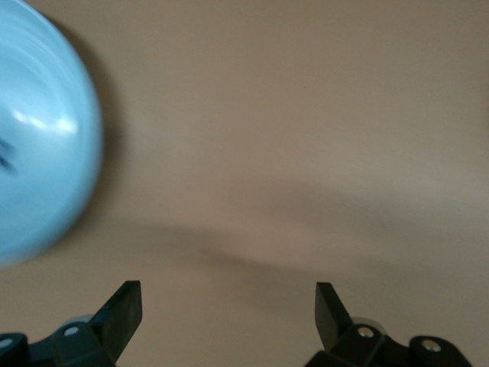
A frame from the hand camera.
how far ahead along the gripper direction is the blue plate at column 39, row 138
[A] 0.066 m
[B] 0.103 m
A
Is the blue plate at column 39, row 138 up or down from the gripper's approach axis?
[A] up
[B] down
A
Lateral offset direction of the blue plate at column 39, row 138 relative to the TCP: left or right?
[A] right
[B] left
B
